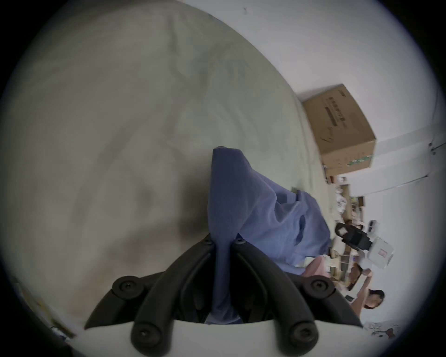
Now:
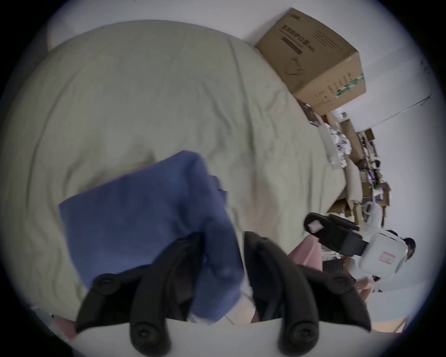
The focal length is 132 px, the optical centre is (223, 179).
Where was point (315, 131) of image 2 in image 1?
[325, 186]
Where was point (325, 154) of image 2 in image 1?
[328, 207]
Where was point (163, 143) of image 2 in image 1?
[288, 165]
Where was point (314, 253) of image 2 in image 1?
[321, 266]
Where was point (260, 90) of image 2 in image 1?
[310, 149]
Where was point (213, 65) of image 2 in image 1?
[294, 120]
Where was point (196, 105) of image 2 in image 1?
[294, 149]
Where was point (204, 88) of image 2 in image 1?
[294, 138]
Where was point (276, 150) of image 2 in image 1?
[313, 191]
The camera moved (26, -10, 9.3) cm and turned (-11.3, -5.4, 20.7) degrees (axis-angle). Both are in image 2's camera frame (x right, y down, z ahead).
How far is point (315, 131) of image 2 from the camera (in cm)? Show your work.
Match in image 1: (325, 186)
Lens distortion: too large to triangulate
Depth ≈ 56.8 cm
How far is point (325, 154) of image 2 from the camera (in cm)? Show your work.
Match in image 1: (328, 207)
Lens distortion: too large to triangulate
Depth ≈ 56.3 cm
